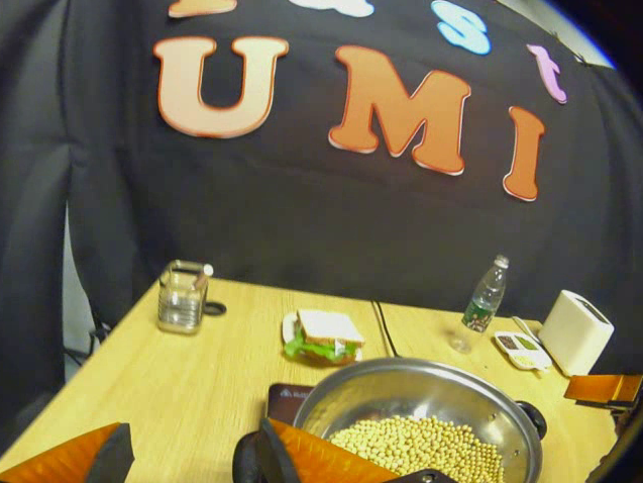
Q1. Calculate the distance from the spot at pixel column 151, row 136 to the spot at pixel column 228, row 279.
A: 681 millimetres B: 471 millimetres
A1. B: 471 millimetres

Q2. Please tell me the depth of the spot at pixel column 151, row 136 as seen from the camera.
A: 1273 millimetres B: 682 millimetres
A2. B: 682 millimetres

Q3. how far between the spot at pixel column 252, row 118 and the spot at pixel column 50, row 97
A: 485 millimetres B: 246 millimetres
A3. A: 485 millimetres

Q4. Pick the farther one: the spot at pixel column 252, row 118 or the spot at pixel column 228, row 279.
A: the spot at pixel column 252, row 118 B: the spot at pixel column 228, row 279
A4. B: the spot at pixel column 228, row 279

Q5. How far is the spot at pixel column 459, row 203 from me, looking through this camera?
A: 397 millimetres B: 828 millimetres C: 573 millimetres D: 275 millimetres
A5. B: 828 millimetres

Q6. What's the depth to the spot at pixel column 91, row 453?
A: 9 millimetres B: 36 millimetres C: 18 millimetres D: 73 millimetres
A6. D: 73 millimetres

